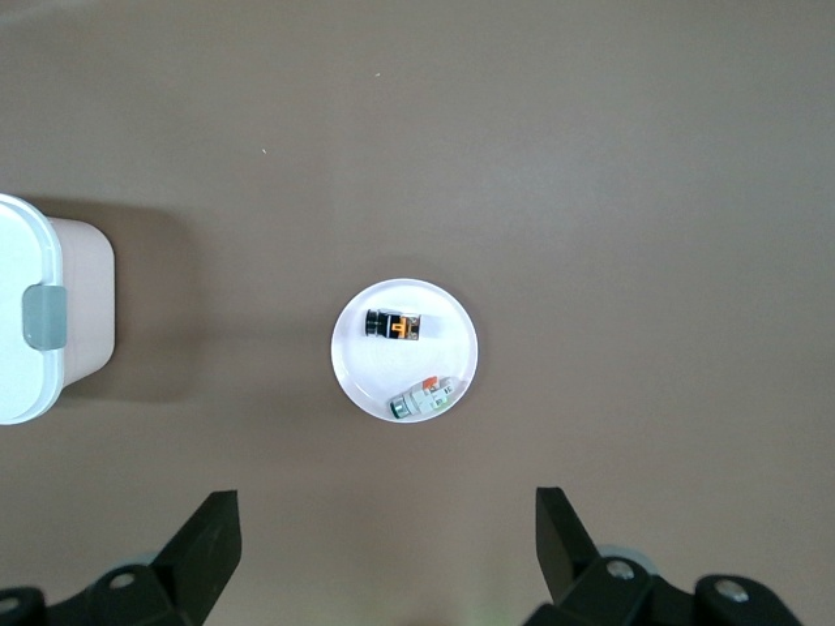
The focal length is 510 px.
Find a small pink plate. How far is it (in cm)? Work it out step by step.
Pixel: (452, 342)
Edges: (332, 350), (478, 350)
Size in the image = 478 - 332 = 146 px
Physical size ≈ 18.5 cm
Distance from the camera = focal length × physical size / size in the image = 510 × 18.5 / 146 = 64.6 cm
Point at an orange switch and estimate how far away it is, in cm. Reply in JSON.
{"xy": [394, 326], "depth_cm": 61.3}
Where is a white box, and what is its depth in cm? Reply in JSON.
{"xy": [39, 313], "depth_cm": 49.8}
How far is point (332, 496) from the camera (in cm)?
68.2
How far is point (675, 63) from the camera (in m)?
0.594
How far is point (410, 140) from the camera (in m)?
0.617
